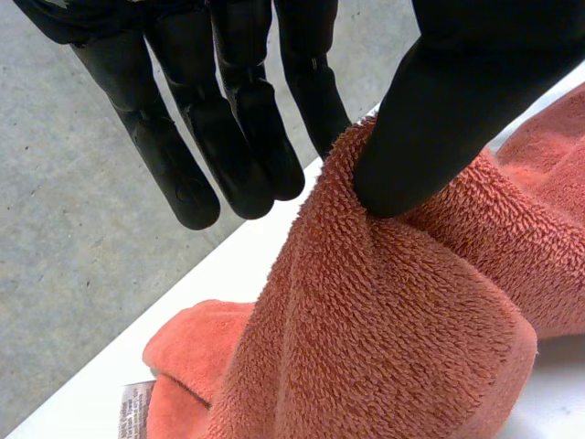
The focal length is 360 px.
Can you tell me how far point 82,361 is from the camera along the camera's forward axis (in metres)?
0.578

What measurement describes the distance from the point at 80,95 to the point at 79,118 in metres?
0.037

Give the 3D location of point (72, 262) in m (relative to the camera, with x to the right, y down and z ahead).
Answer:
(-0.355, 0.065, 0.573)

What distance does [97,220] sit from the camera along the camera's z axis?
0.592 metres

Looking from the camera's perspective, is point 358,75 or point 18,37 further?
point 358,75

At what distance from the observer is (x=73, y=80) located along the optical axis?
0.572 meters

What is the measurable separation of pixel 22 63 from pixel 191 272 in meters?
0.417

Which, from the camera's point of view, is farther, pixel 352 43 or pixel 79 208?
pixel 352 43

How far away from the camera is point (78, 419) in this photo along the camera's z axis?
1.535 feet

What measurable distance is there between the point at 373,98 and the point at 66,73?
0.677m

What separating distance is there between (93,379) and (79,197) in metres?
0.283

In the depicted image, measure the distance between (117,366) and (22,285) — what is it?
7.52 inches

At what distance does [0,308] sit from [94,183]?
0.227 metres

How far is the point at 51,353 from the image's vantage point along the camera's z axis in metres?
0.557

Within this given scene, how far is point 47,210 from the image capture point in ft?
1.821

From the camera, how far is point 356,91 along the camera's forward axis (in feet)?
2.934

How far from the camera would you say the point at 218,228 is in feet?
2.305

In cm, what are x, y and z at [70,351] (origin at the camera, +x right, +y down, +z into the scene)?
(-35.7, 20.7, 57.1)

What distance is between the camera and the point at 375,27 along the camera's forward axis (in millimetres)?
933

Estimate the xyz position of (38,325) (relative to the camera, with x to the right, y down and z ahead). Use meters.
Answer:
(-0.393, 0.158, 0.549)

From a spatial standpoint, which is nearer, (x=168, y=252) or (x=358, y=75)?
(x=168, y=252)
